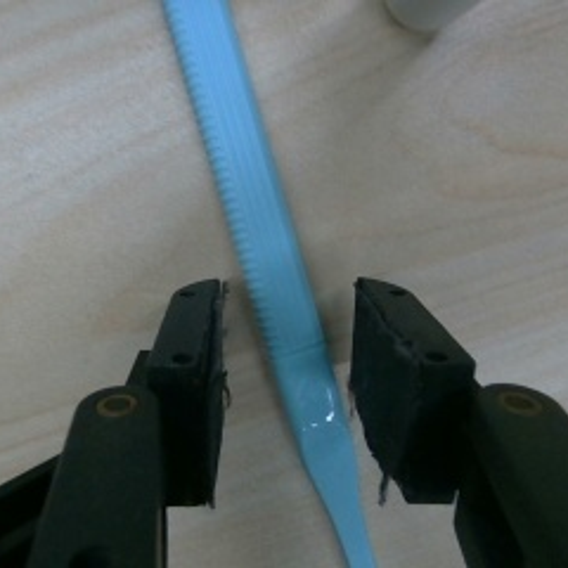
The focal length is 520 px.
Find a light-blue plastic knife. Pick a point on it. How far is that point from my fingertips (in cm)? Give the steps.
Where the fingertips would meet: at (292, 318), depth ≈ 11.4 cm
Light-blue plastic knife: at (263, 237), depth ≈ 11.0 cm
Forward = object depth - fingertip depth = 11.0 - 11.4 = -0.4 cm
Right of the fingertips ≈ -0.6 cm
Down from the fingertips ≈ -1.7 cm
Straight-line distance = sqrt(forward^2 + right^2 + down^2) = sqrt((-0.4)^2 + (-0.6)^2 + (-1.7)^2) = 1.8 cm
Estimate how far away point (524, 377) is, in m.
0.119
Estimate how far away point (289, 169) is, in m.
0.110
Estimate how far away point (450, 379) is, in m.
0.069
